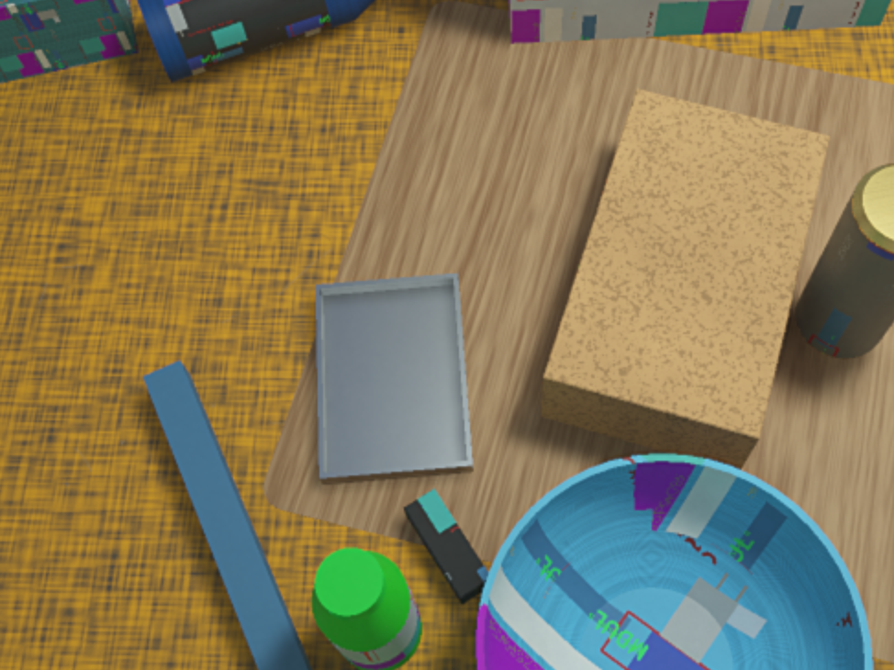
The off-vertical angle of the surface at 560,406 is 0°.
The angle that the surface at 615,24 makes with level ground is 90°.
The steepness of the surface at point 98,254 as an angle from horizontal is 0°.
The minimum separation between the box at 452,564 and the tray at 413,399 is 0.013 meters.
